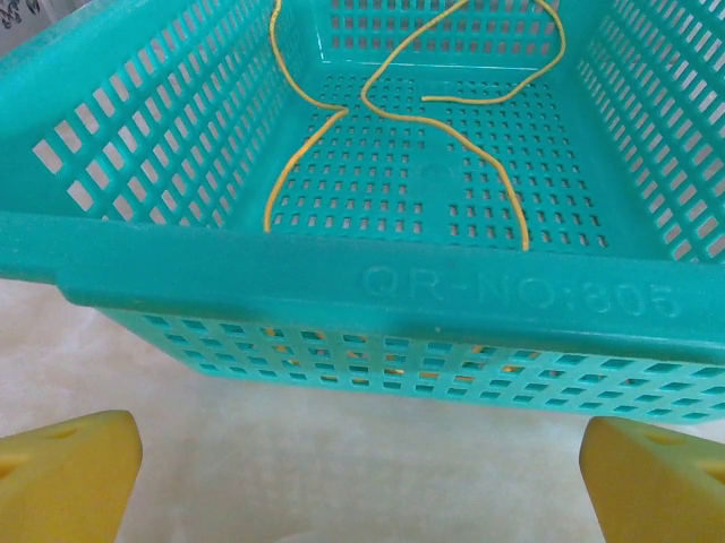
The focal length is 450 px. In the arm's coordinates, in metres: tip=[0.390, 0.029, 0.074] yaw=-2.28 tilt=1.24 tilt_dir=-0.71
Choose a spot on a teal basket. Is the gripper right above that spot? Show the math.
Teal basket: at (154, 121)
Where the gripper would land: (355, 526)
Offset right in the picture: about -0.078 m
Offset up in the picture: about 0.119 m
Picture right, in the arm's axes = (cos(yaw), sin(yaw)) = (cos(-2.28), sin(-2.28)) = (-0.651, -0.759)
Picture up, in the arm's axes = (-sin(yaw), cos(yaw)) = (0.759, -0.651)
Move = offset right * picture right + offset up * picture up = -0.078 * (-0.651, -0.759) + 0.119 * (0.759, -0.651) = (0.141, -0.018) m
New position = tip + move = (0.390, 0.029) + (0.141, -0.018) = (0.531, 0.011) m
Distance to move = sqrt(0.141^2 + (-0.018)^2) = 0.142 m
Lined up (within 0.02 m)? 0.142 >= 0.02, so no
